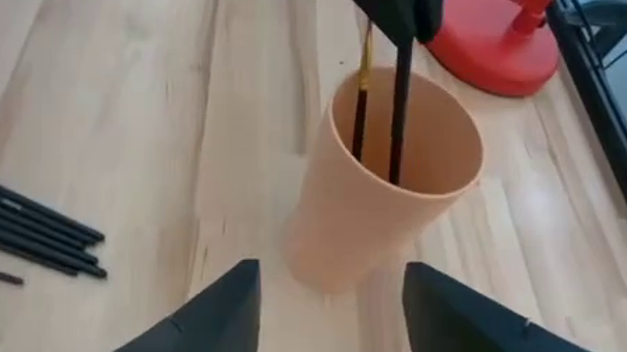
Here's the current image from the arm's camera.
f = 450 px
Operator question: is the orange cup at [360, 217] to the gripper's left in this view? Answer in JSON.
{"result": false}
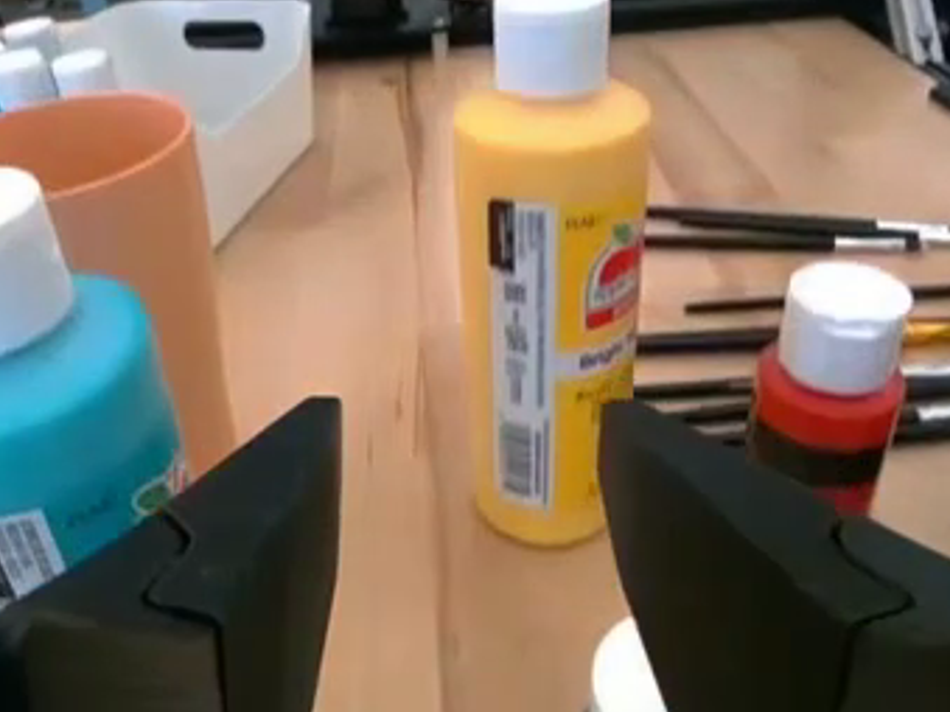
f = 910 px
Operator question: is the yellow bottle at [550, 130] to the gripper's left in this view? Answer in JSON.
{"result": false}
